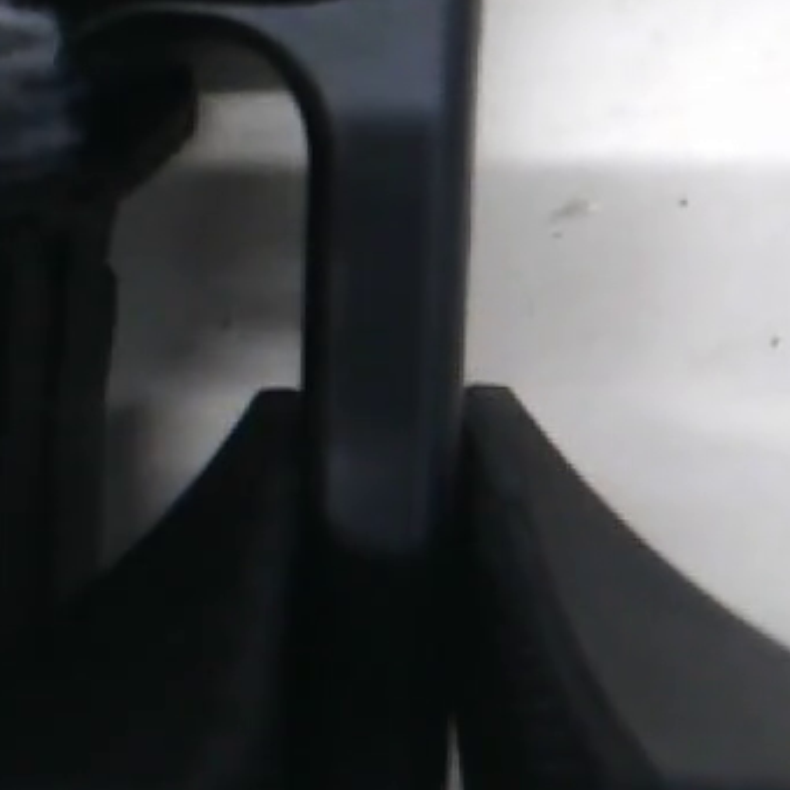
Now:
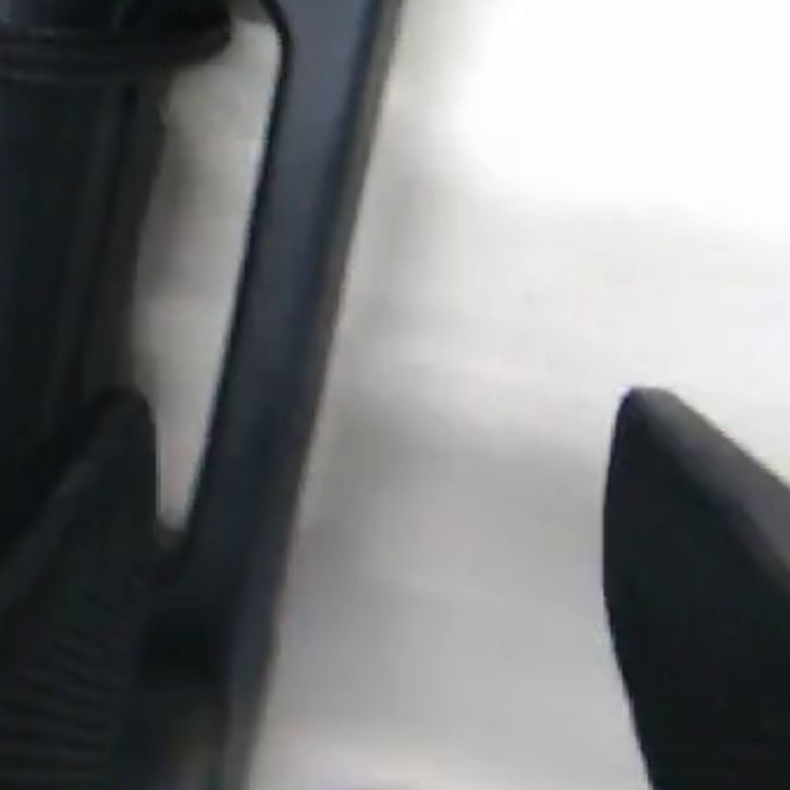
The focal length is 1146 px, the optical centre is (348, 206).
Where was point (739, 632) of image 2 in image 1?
on the gripper
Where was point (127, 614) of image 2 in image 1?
on the gripper
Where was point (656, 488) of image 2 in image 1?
on the gripper
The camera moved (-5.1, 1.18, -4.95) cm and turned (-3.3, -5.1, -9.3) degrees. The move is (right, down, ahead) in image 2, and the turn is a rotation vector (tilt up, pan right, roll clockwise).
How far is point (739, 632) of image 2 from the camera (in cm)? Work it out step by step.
Match in image 1: it moves with the camera, so can't triangulate
Depth: about 8.4 cm
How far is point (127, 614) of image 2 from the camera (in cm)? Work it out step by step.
Match in image 1: it moves with the camera, so can't triangulate
Depth: about 10.6 cm
